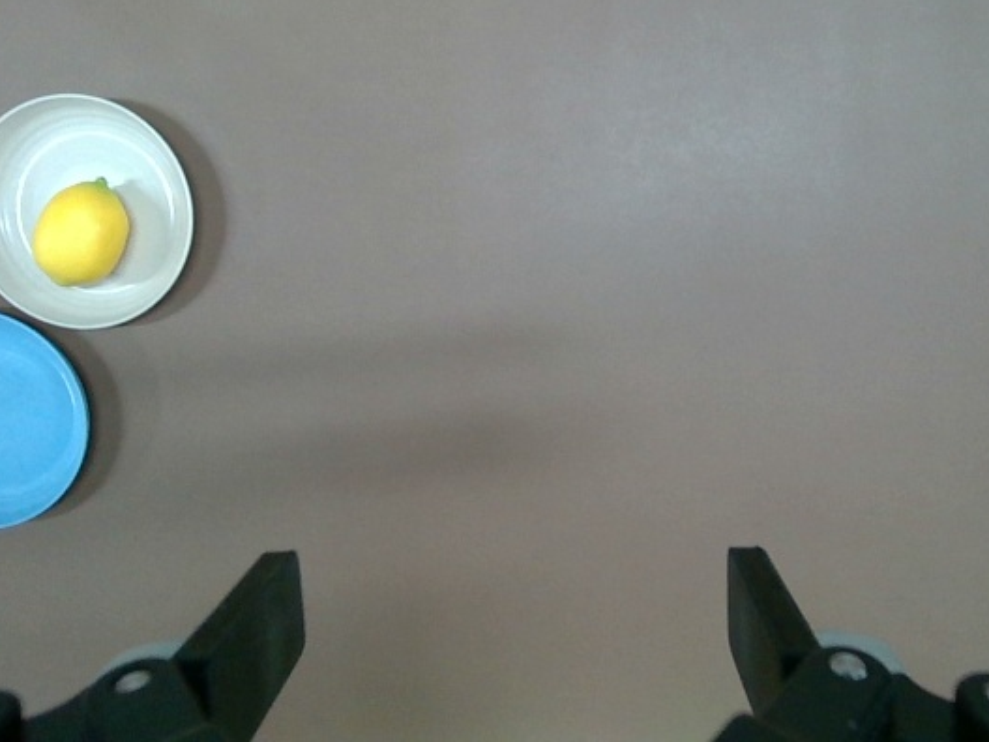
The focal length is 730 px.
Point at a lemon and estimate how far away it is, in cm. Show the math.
Pixel: (79, 240)
Endpoints: (54, 195), (107, 274)
Size in pixels = sqrt((107 - 54)**2 + (274 - 195)**2) = 95 px
Real size ~ 7.3 cm
Distance from the camera = focal length * real size / size in pixels = 730 * 7.3 / 95 = 56.1 cm
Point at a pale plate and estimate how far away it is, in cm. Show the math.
Pixel: (49, 143)
Endpoints: (76, 94), (76, 326)
Size in pixels = 326 - 94 = 232 px
Real size ~ 19.6 cm
Distance from the camera = focal length * real size / size in pixels = 730 * 19.6 / 232 = 61.7 cm
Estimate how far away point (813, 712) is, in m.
0.094
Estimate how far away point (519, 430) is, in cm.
63.8
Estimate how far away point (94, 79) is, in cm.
61.9
